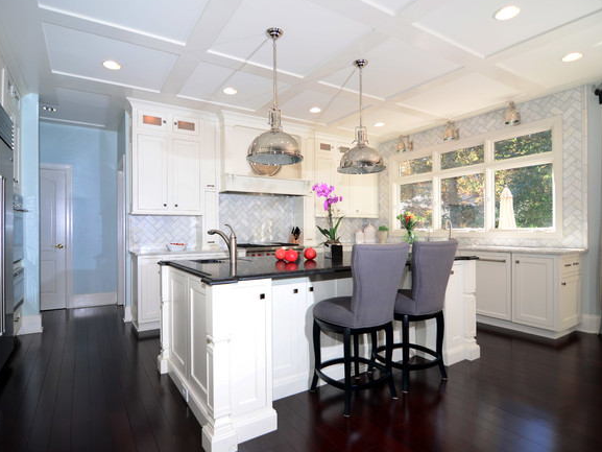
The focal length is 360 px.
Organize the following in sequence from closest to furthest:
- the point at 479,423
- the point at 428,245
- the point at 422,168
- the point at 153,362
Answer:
the point at 479,423, the point at 428,245, the point at 153,362, the point at 422,168

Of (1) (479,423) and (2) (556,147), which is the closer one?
(1) (479,423)

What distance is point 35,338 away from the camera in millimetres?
3906

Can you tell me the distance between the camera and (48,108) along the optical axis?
463 centimetres

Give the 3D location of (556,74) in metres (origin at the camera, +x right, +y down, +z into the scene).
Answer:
(2.65, -1.57, 3.61)

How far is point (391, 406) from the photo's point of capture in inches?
90.7

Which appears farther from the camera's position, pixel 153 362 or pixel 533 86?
pixel 533 86

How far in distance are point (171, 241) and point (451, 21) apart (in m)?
4.13

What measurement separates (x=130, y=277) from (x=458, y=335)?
155 inches

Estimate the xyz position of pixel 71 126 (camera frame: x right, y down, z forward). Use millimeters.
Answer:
(-3394, -1467, 5390)

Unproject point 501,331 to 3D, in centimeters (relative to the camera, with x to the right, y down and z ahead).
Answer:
(227, 119, 396)

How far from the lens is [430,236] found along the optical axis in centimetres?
567

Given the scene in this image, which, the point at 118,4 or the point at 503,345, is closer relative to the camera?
the point at 118,4

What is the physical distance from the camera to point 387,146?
645 centimetres

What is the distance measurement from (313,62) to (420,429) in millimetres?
3083

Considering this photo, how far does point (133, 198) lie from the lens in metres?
4.39

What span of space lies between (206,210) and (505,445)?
4064mm

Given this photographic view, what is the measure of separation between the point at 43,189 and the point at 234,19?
424cm

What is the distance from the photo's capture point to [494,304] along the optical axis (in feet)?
13.7

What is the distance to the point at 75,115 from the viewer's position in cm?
489

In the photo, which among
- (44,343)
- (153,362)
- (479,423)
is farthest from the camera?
(44,343)

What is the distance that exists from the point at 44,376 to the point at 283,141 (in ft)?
8.62

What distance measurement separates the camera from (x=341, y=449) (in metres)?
1.85
